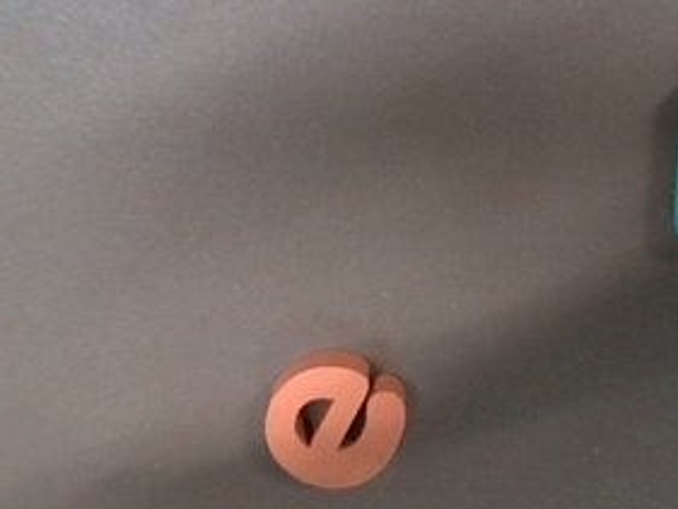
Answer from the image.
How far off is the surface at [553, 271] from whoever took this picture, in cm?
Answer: Roughly 17.4 cm.
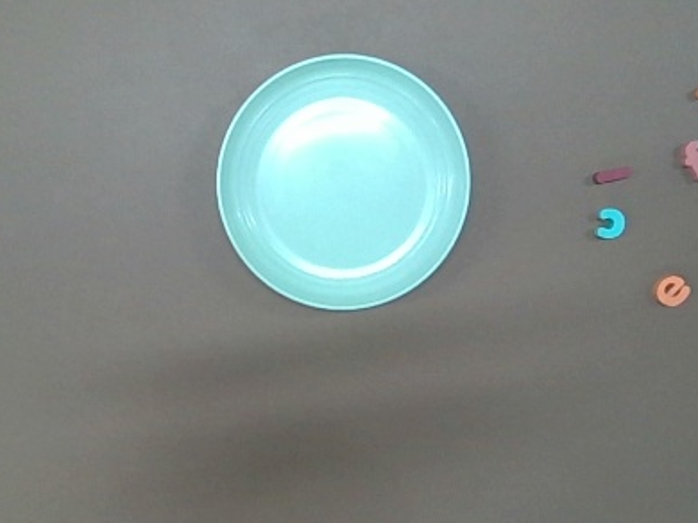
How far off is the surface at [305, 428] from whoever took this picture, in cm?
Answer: Roughly 59.0 cm.
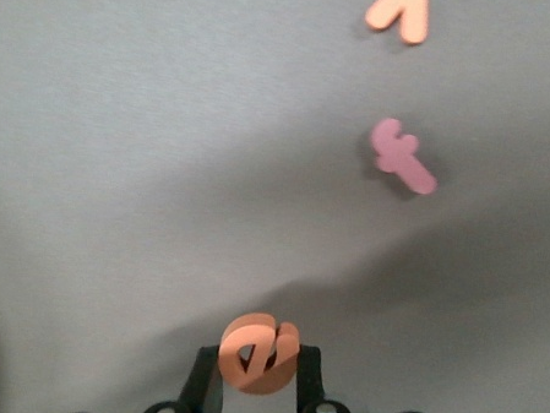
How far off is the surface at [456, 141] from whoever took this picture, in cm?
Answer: Roughly 18.6 cm.
